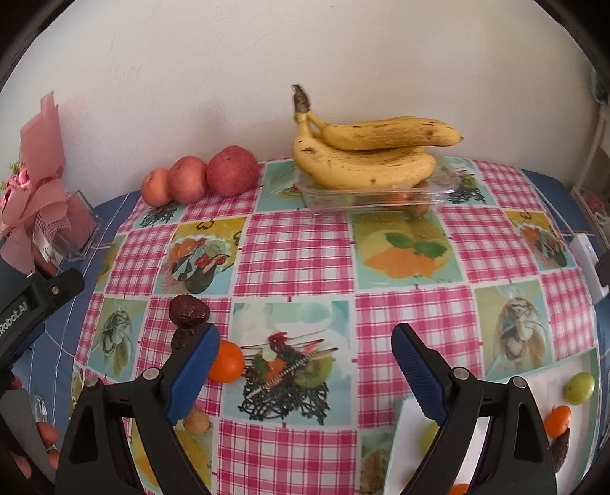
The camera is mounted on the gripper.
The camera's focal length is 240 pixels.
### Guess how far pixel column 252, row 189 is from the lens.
34.1 centimeters

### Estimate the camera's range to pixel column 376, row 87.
26.0 centimeters

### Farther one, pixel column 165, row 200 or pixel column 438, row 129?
pixel column 165, row 200

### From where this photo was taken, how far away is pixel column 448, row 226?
24.5 centimeters

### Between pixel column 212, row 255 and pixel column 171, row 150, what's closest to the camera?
pixel column 212, row 255

